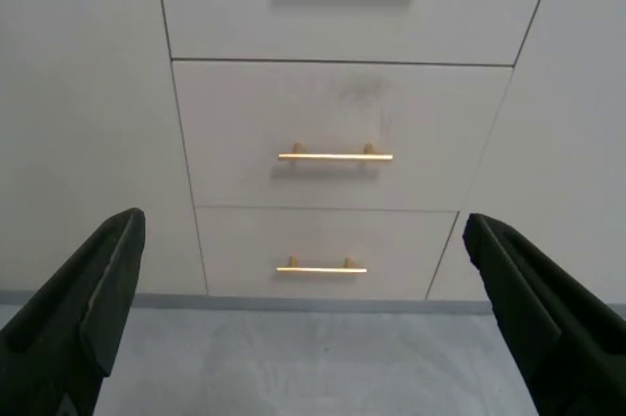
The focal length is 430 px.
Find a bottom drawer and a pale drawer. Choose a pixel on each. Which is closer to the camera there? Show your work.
Bottom drawer: pixel (390, 241), depth ≈ 75.4 cm
Pale drawer: pixel (417, 110), depth ≈ 57.5 cm
Compare the depths: 57.5 < 75.4
Answer: pale drawer
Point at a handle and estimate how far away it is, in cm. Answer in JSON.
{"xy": [297, 156], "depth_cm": 60.6}
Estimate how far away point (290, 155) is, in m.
0.606
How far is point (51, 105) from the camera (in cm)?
55.4
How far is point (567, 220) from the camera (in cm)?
72.3
